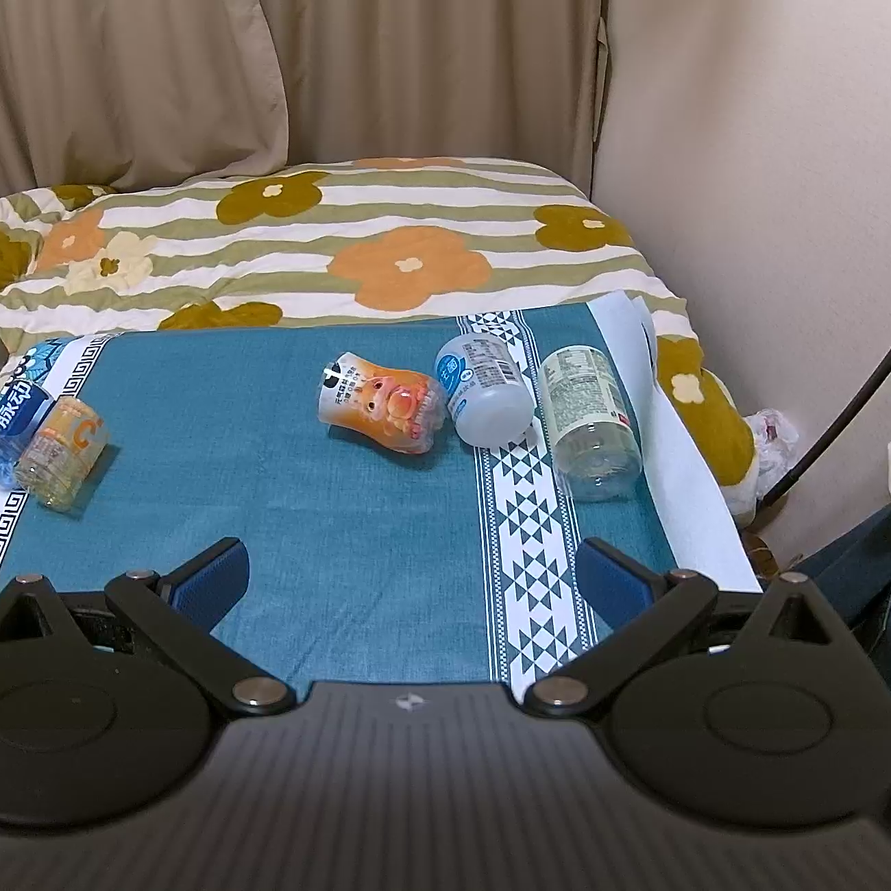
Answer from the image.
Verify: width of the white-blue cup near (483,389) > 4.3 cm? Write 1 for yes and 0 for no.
1

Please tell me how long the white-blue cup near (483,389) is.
9.2 cm

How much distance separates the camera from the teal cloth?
38.2 cm

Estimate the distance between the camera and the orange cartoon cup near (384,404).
36.1 cm

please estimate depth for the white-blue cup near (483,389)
36.1 cm

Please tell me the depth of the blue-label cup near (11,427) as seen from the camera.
34.9 cm

